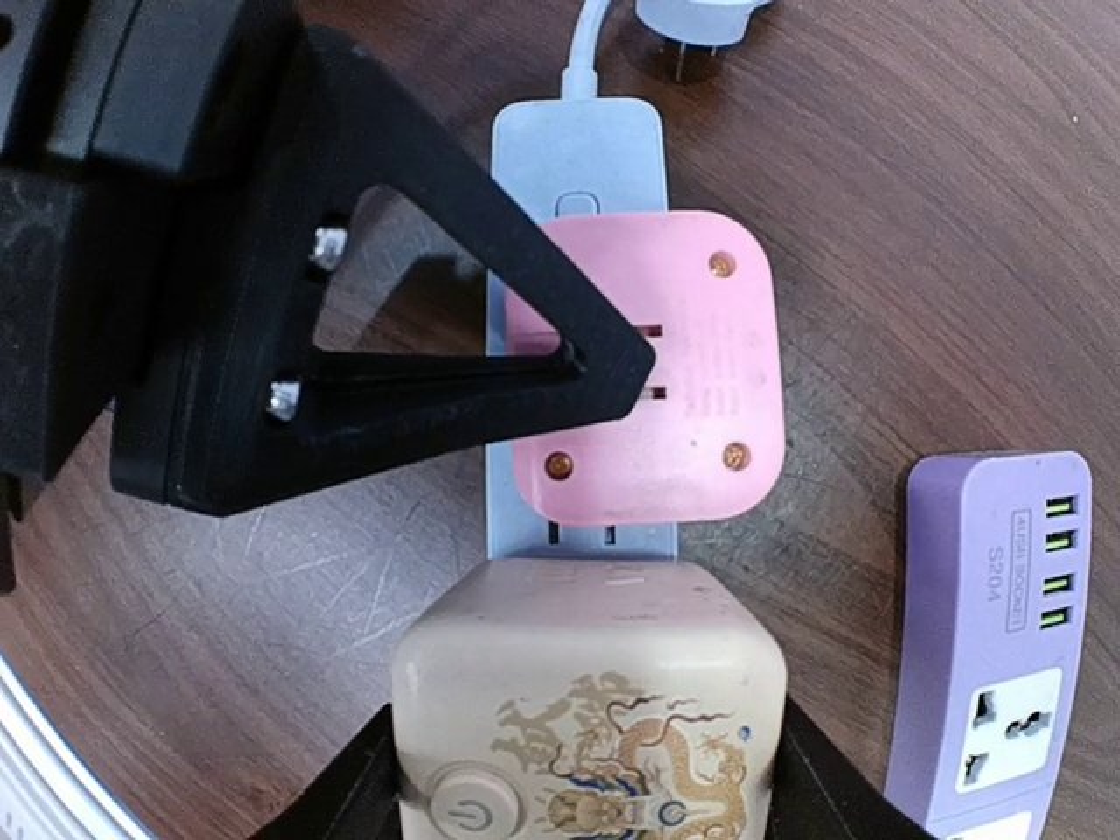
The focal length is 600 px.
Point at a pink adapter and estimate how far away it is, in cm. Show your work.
Position in the image: (697, 454)
Edge pixels: (639, 213), (652, 521)
Size in pixels = sqrt((652 - 639)^2 + (521 - 213)^2) = 308 px
Physical size: about 6.3 cm
Depth = focal length * physical size / size in pixels = 600 * 6.3 / 308 = 12.3 cm
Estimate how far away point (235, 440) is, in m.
0.069
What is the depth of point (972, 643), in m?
0.121
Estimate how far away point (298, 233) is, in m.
0.062
